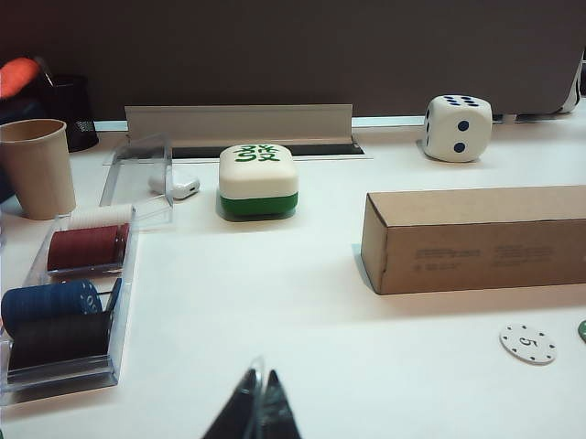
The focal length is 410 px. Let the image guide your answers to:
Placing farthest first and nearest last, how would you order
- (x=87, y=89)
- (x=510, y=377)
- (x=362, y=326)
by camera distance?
(x=87, y=89) → (x=362, y=326) → (x=510, y=377)

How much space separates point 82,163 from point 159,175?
14.8cm

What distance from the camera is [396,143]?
2.263 feet

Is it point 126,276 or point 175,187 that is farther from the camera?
point 175,187

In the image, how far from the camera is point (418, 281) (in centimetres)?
35.1

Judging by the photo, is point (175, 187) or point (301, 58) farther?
point (301, 58)

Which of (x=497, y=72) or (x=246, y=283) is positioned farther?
(x=497, y=72)

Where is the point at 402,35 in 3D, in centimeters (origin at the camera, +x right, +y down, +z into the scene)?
(16.3, -29.9, 67.2)

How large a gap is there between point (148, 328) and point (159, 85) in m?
0.471

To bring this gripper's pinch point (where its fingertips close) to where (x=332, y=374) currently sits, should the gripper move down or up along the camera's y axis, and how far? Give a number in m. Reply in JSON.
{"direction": "down", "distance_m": 0.066}

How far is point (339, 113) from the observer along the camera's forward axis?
2.276ft

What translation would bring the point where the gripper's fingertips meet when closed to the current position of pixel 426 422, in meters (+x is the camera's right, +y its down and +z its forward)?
(0.085, 0.084, 0.157)

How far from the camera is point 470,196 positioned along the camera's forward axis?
0.371 metres

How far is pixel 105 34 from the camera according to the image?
0.616 meters

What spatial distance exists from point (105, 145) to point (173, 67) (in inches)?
6.42

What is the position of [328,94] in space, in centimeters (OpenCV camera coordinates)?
(4.7, -21.5, 70.8)

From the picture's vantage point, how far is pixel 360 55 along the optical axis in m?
0.680

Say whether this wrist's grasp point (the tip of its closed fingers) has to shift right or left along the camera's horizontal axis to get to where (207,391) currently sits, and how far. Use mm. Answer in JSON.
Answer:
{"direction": "left", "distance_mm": 51}

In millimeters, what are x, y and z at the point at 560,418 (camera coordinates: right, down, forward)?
(160, 122, 255)

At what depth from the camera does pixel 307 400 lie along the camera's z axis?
26.4 centimetres

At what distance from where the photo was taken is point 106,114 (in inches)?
26.78

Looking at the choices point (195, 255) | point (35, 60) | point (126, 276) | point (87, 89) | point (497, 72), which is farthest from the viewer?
point (497, 72)

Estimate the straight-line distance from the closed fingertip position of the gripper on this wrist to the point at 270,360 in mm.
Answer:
205

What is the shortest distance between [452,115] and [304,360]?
0.439 meters

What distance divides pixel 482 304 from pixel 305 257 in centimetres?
15.9

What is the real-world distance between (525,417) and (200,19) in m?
0.626

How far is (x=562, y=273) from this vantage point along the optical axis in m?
0.365
